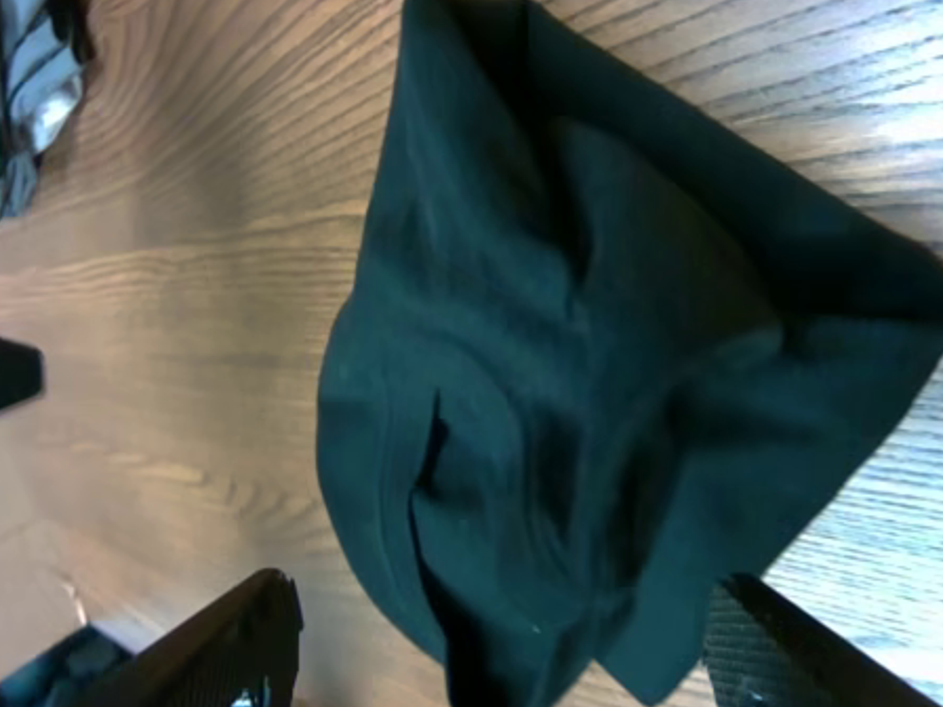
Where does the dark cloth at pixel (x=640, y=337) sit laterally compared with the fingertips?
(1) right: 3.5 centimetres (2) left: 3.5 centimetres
(1)
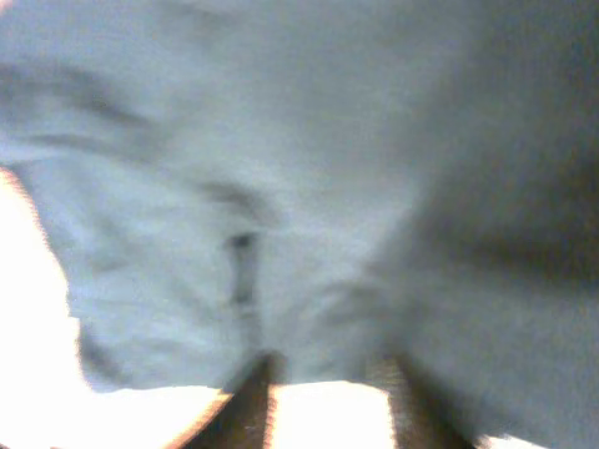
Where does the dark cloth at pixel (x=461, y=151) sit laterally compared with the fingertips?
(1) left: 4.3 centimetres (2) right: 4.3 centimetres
(2)
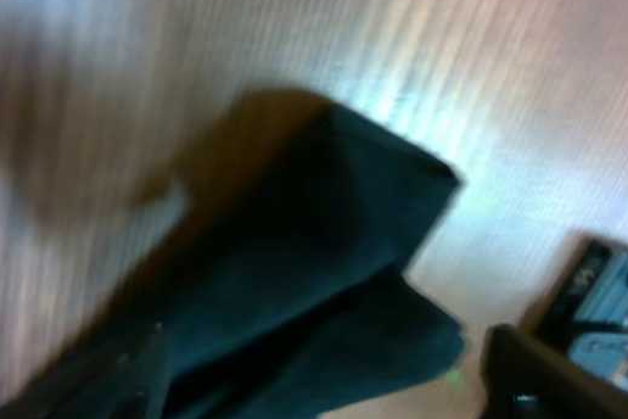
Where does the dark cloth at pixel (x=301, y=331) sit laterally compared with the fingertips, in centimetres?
left: 1.1 centimetres
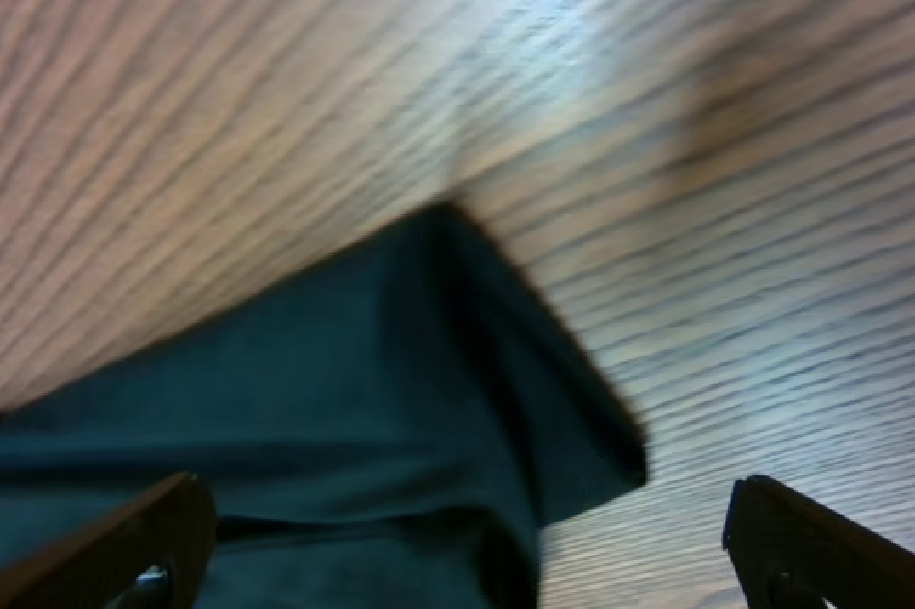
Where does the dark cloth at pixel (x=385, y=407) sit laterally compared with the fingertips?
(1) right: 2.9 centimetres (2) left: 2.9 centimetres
(2)
